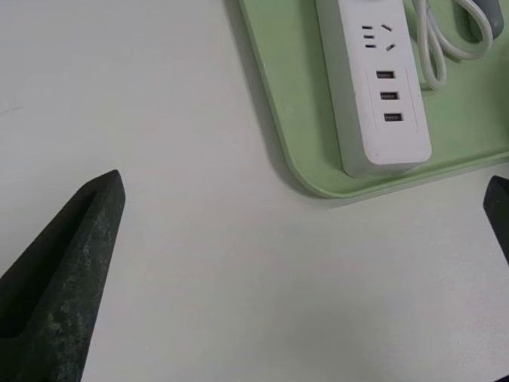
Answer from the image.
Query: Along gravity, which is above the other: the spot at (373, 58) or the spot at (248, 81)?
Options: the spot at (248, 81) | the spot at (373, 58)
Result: the spot at (373, 58)
